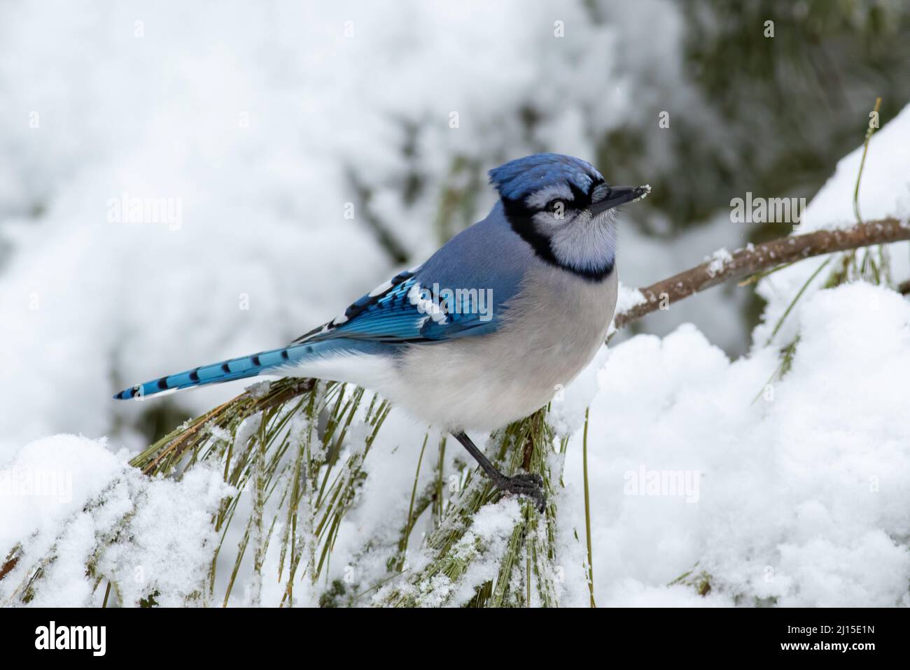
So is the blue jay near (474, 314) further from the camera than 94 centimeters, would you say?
no
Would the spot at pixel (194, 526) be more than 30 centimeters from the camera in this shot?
yes
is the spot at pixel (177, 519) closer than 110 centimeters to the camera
yes
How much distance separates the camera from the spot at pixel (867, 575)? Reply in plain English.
The spot at pixel (867, 575) lies at roughly 47.7 centimeters from the camera.
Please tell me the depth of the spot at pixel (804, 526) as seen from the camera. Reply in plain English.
Judging by eye, the spot at pixel (804, 526) is 49.9 centimeters from the camera.
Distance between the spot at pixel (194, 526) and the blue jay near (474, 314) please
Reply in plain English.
The straight-line distance between the spot at pixel (194, 526) and the blue jay near (474, 314) is 16.6 centimeters.
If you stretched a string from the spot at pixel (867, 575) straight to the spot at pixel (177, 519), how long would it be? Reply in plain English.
The spot at pixel (867, 575) and the spot at pixel (177, 519) are 25.3 centimeters apart.
